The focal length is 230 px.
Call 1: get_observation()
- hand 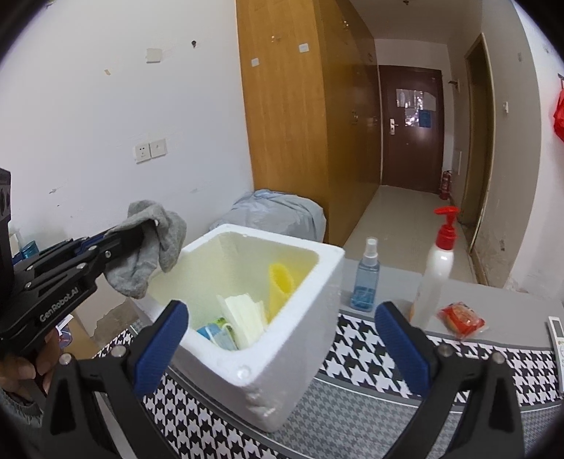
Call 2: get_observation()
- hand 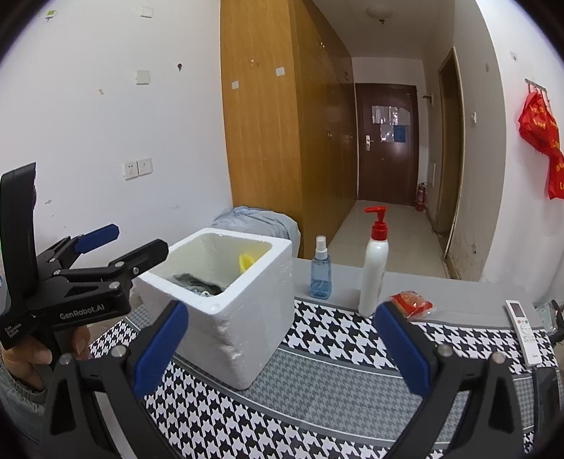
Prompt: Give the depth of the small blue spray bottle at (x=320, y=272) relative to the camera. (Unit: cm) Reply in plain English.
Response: The distance from the camera to the small blue spray bottle at (x=320, y=272) is 42.3 cm.

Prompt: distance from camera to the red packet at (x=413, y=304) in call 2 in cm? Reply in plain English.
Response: Relative to the camera, the red packet at (x=413, y=304) in call 2 sits at a depth of 35.3 cm.

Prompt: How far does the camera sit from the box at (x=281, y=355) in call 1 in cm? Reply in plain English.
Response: The box at (x=281, y=355) in call 1 sits 13.7 cm from the camera.

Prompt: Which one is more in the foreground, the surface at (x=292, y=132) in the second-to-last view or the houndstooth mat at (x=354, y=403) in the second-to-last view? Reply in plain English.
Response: From the camera's viewpoint, the closer of the surface at (x=292, y=132) in the second-to-last view and the houndstooth mat at (x=354, y=403) in the second-to-last view is the houndstooth mat at (x=354, y=403) in the second-to-last view.

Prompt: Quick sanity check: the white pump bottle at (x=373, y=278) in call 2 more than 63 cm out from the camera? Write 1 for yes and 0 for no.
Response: 0

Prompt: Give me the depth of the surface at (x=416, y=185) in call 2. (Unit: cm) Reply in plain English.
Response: From where the picture was taken, the surface at (x=416, y=185) in call 2 is about 318.6 cm away.

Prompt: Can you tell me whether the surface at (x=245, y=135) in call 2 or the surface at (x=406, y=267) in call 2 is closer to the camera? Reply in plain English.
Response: When the surface at (x=245, y=135) in call 2 and the surface at (x=406, y=267) in call 2 are compared by distance to the camera, the closer is the surface at (x=245, y=135) in call 2.

